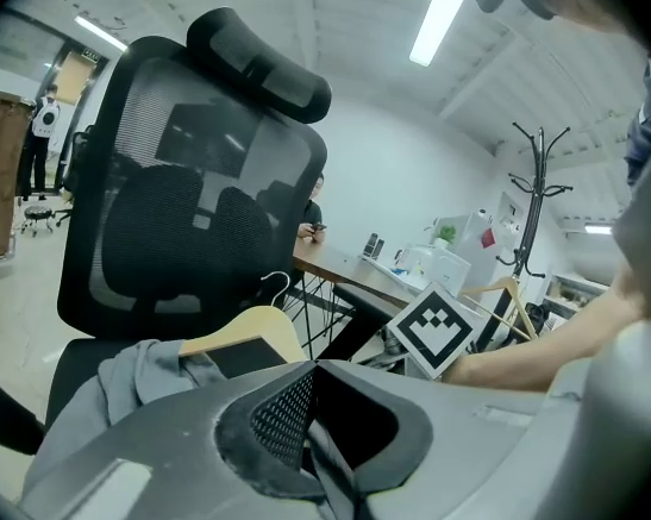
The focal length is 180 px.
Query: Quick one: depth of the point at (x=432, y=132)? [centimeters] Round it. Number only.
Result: 166
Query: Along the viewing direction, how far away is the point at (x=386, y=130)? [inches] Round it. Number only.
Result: 66
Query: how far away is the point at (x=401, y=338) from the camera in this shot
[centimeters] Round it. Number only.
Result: 15
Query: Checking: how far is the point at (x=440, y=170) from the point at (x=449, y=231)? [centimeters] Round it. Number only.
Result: 111
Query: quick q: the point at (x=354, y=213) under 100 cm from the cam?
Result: no
